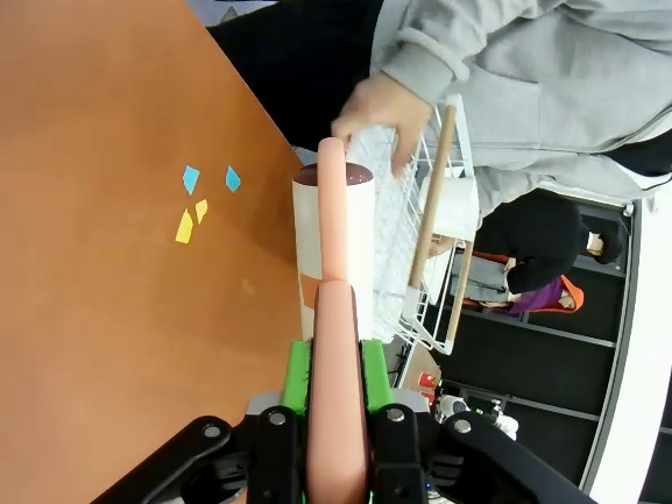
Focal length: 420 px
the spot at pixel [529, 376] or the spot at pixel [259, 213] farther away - The spot at pixel [529, 376].
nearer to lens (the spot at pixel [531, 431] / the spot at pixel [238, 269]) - The spot at pixel [238, 269].
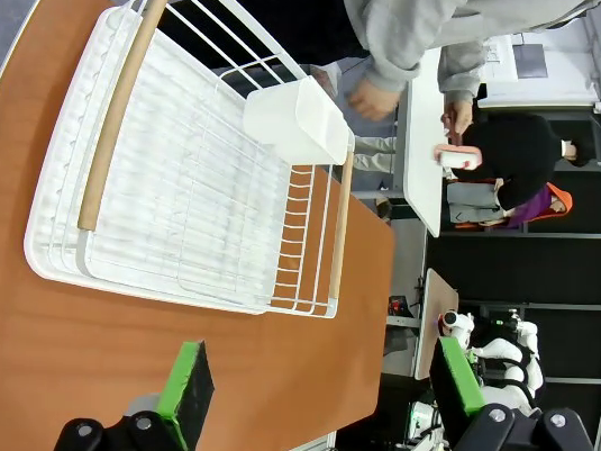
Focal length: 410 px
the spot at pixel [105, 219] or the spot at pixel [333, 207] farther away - The spot at pixel [333, 207].
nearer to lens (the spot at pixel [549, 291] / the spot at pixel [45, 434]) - The spot at pixel [45, 434].
